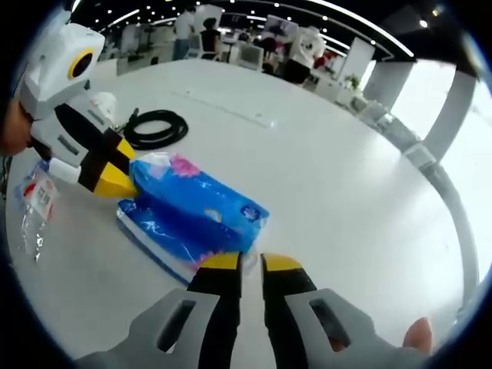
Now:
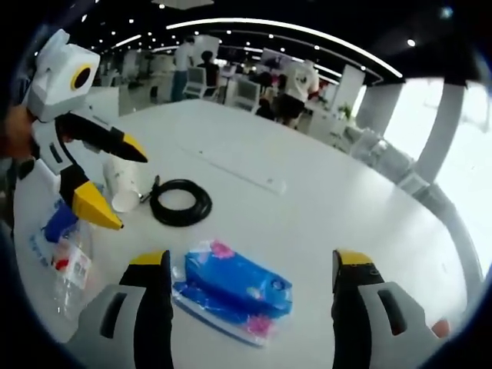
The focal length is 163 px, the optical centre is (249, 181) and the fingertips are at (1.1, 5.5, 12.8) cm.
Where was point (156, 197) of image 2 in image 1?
[132, 126]
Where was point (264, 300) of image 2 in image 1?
[227, 225]
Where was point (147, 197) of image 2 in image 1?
[123, 128]
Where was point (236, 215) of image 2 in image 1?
[213, 140]
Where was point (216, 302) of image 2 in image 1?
[165, 225]
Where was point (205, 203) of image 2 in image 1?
[180, 127]
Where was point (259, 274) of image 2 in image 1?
[227, 198]
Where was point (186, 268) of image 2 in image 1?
[135, 182]
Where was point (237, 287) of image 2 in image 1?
[194, 207]
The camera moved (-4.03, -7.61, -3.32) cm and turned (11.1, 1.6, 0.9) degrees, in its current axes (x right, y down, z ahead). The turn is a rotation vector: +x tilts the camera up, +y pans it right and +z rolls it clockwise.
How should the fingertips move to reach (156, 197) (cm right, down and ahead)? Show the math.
Same point in image 1: (132, 126)
Lens distortion: too large to triangulate
Depth ≈ 25.1 cm
Right of the camera ≈ -16.3 cm
Down from the camera ≈ 2.8 cm
Offset = (right, down, depth) - fingertips = (-16.3, 2.8, 25.1) - (1.1, 5.5, 12.8) = (-17.4, -2.7, 12.3) cm
Between the fingers? no
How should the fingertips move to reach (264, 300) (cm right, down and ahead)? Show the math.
Same point in image 1: (227, 225)
Lens distortion: too large to triangulate
Depth ≈ 13.9 cm
Right of the camera ≈ 1.6 cm
Down from the camera ≈ 12.7 cm
Offset = (right, down, depth) - fingertips = (1.6, 12.7, 13.9) - (1.1, 5.5, 12.8) = (0.5, 7.2, 1.1) cm
Between the fingers? no
